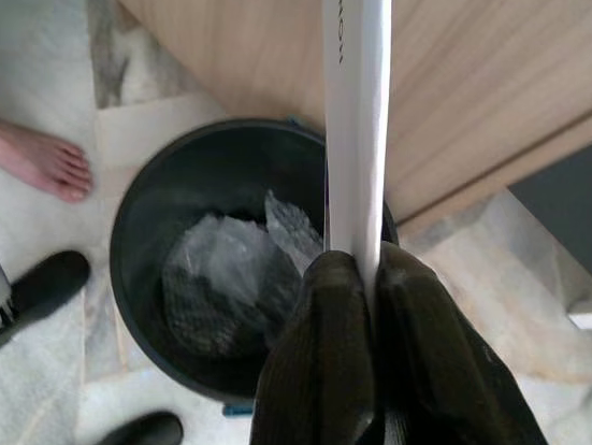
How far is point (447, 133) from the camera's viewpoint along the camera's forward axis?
362mm

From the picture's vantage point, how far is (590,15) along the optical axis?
230 mm

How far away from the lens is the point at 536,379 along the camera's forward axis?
0.78m

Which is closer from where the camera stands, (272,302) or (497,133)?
(497,133)

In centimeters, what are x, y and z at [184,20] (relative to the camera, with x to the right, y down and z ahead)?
(-14.2, -25.6, 55.2)

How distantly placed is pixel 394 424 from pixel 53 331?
657 mm

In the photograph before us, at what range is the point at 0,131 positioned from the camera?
1.984 ft

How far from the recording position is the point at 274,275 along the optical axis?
62.4 cm

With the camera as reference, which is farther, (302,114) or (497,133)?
(302,114)

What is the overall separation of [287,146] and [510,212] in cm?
57.1

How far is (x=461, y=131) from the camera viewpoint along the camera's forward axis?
34.9cm

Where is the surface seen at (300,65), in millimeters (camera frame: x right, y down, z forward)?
(4, -157, 436)

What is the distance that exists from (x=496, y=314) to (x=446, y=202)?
46.4cm

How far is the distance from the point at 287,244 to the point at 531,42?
32.7cm

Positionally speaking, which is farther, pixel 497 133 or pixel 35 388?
pixel 35 388

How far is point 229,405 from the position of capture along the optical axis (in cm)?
42.3

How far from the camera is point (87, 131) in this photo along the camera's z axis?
0.69 metres
